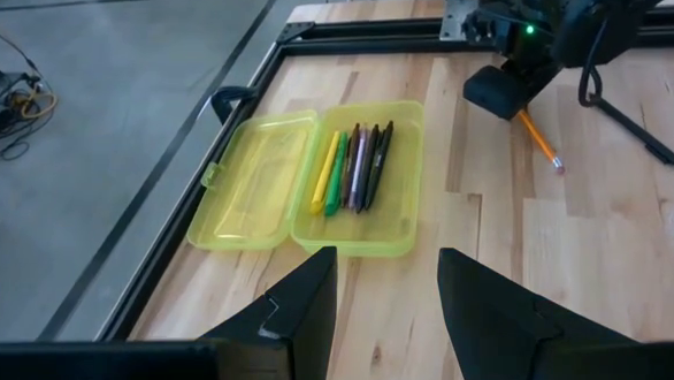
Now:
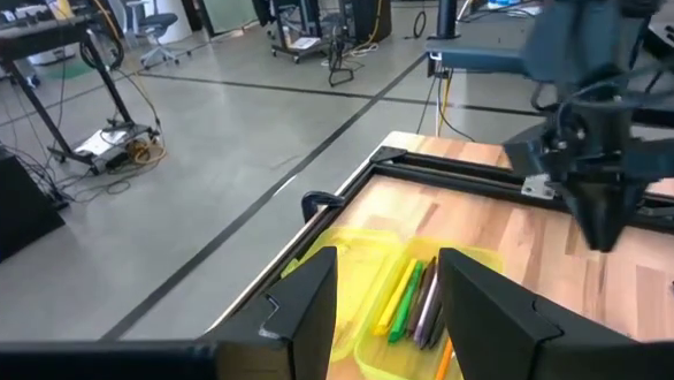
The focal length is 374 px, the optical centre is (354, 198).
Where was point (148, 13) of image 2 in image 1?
out of view
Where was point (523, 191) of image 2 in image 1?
[441, 38]
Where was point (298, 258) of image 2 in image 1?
[217, 162]
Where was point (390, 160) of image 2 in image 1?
[299, 37]
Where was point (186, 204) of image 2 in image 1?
[103, 150]
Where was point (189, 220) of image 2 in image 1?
[111, 166]
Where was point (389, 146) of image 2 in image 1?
[294, 22]
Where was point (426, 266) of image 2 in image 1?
[350, 135]
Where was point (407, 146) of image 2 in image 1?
[315, 18]
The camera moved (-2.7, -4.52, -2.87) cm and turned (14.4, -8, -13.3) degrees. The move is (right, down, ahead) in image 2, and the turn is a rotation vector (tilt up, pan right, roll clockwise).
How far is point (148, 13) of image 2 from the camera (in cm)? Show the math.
In image 1: out of view, so can't triangulate
Estimated depth ≈ 491.3 cm
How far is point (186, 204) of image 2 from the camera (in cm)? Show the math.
In image 1: (103, 150)
Lens distortion: small
Corrected for the turn = (103, 150) rotated by (-14.4, 8, 13.3) degrees = (181, 198)
Shift in y = 198 - 204 = -6 px, too small to triangulate
Estimated depth ≈ 229.4 cm
